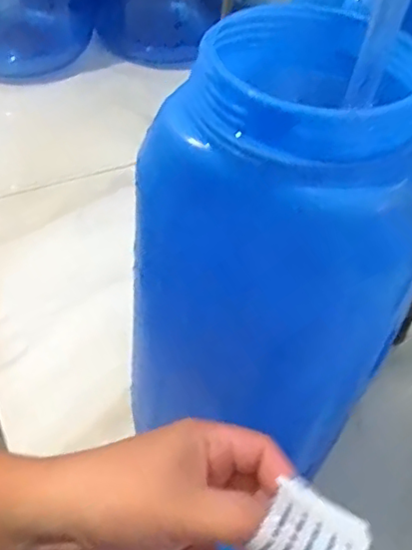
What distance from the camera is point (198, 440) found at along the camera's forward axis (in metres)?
0.359

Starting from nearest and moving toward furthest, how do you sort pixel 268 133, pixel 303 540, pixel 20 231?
1. pixel 268 133
2. pixel 303 540
3. pixel 20 231

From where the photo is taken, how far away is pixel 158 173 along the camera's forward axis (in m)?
0.329

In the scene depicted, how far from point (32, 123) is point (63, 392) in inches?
21.16

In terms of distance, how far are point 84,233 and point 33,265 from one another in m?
0.077

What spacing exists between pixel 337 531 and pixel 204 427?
87 mm

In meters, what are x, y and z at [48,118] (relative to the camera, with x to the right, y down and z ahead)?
(-0.273, -0.271, 1.005)

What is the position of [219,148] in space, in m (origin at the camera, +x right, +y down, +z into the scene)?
(0.007, -0.063, 0.295)

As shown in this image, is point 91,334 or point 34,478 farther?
point 91,334

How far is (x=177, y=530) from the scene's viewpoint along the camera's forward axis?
315mm

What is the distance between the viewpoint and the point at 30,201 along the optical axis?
31.57 inches

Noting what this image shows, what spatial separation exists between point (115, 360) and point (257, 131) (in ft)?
1.458

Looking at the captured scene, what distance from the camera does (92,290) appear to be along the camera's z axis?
689 mm

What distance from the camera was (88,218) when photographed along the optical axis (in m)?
0.778

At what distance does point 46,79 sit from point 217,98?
828 millimetres

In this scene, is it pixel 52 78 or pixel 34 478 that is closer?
pixel 34 478

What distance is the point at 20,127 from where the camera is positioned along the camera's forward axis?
983 millimetres

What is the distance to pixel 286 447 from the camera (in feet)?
1.467

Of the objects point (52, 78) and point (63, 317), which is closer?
point (63, 317)

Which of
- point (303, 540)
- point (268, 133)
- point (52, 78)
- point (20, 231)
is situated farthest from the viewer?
point (52, 78)

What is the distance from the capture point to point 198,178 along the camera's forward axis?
31.3cm

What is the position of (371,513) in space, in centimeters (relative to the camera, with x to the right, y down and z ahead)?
(14.7, 21.2, 59.6)

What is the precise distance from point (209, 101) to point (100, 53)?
0.871 metres
